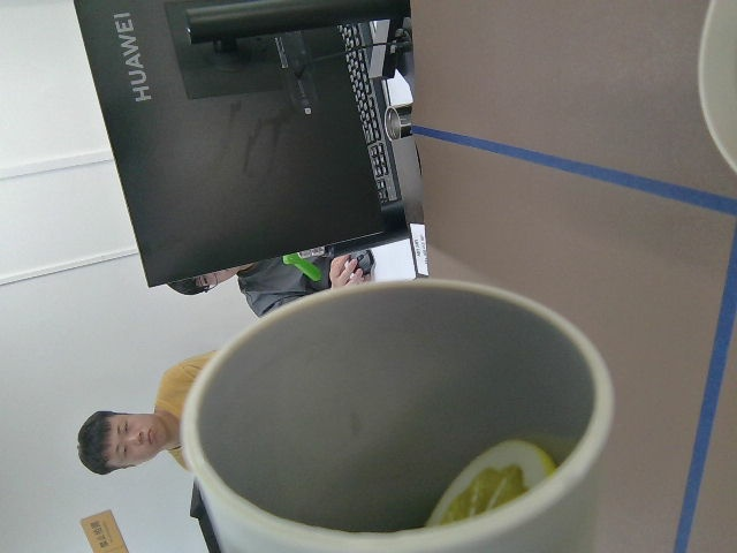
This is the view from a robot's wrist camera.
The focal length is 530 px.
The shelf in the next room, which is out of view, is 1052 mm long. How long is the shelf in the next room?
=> The shelf is 1052 mm long.
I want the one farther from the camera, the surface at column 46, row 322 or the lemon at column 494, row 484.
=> the surface at column 46, row 322
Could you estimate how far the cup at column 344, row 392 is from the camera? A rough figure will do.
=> 14 cm
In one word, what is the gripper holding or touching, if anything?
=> Unclear
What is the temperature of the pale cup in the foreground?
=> Can't tell from the photo.
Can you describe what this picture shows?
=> A sideways view of an office shows a pale cup with a lemon slice inside in the foreground, a brown table marked with blue tape, a black Huawei monitor and two people in the background.
